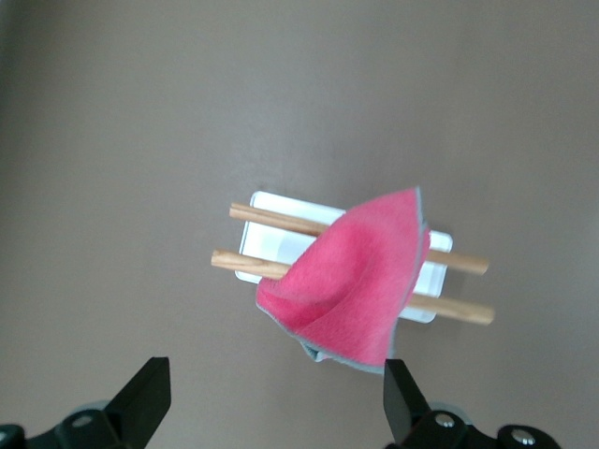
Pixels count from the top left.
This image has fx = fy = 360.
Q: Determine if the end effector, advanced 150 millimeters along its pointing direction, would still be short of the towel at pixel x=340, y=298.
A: no
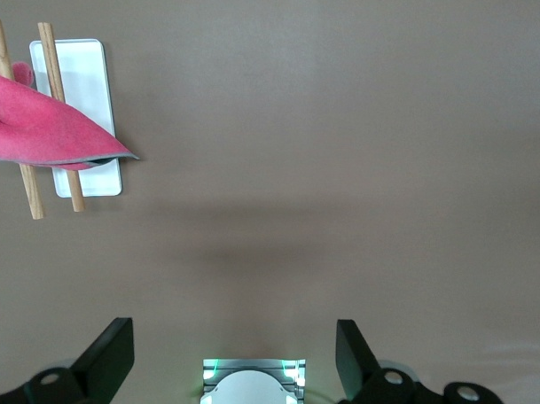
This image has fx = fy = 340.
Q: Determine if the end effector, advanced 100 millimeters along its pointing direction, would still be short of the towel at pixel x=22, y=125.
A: yes
